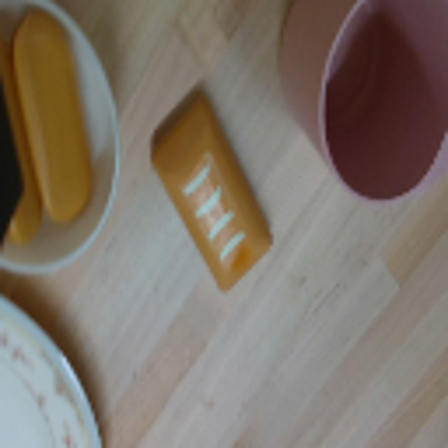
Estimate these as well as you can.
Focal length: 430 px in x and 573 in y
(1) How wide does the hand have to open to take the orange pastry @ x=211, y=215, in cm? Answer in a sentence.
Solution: The real width of the orange pastry @ x=211, y=215 is roughly 5 centimetres.
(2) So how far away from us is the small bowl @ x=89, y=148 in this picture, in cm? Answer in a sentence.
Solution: The camera sees the small bowl @ x=89, y=148 at a depth of 29 centimetres.
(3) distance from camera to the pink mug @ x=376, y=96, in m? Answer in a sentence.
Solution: The z-distance from the camera to the pink mug @ x=376, y=96 is 0.31 metres.
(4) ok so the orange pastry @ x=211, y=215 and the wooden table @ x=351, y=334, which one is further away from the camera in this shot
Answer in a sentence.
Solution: Comparing the wooden table @ x=351, y=334 and the orange pastry @ x=211, y=215, the more distant object is the wooden table.
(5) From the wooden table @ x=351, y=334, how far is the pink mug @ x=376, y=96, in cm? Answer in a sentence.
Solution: Going straight from the wooden table @ x=351, y=334 to the pink mug @ x=376, y=96 covers 14 centimetres.
